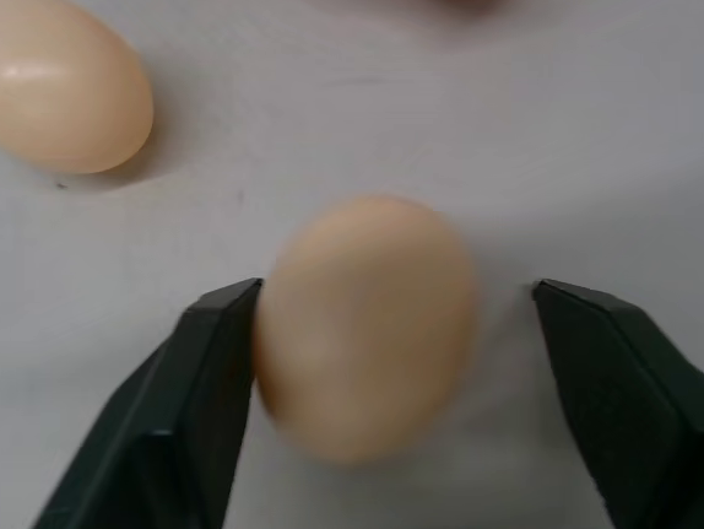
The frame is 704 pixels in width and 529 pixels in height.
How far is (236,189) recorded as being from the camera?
4.61 inches

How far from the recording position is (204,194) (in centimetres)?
11.7

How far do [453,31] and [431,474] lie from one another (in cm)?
10.6

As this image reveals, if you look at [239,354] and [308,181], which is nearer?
[239,354]

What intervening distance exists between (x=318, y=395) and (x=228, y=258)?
0.155 ft

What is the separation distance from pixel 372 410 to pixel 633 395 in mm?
38

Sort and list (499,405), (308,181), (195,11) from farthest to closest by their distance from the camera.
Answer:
(195,11) → (308,181) → (499,405)

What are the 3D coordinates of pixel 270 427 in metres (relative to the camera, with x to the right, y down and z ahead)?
(-0.016, 0.032, 0.092)

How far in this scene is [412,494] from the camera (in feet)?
0.280

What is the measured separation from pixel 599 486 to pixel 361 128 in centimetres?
9.0

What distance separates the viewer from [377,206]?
88 millimetres

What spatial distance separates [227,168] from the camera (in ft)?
0.391

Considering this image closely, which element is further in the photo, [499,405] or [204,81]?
[204,81]

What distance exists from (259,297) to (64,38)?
0.069 m

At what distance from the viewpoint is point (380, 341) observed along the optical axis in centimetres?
7.7

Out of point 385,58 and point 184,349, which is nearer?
point 184,349

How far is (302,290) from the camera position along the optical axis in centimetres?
8.1

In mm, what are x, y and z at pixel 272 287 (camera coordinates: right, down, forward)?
(-14, 4, 86)

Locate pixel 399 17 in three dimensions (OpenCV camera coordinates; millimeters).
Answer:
(12, -65, 128)

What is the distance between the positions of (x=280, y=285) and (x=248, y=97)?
0.209 feet

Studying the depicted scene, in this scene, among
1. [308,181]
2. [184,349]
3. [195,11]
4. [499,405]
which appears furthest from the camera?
[195,11]

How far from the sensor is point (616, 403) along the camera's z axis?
0.233 feet

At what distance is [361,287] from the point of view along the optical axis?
0.078m
